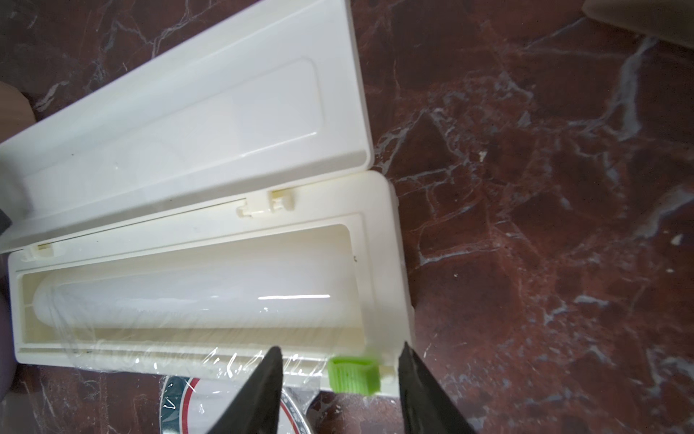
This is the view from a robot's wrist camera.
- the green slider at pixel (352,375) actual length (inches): 0.9
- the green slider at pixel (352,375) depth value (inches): 3.9
